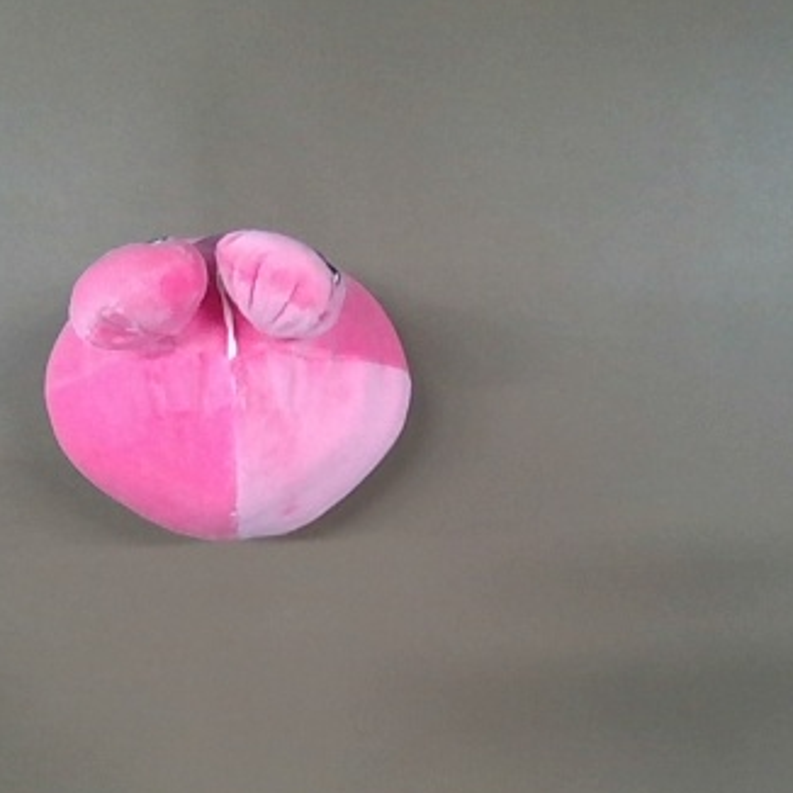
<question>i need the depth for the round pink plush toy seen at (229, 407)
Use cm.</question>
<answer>41.7cm</answer>
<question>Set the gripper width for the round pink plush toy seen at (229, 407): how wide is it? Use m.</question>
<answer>0.184m</answer>
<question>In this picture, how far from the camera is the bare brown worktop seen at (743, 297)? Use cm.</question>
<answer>55.3cm</answer>
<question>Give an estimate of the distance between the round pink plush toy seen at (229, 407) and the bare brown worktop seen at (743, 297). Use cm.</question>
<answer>33.1cm</answer>
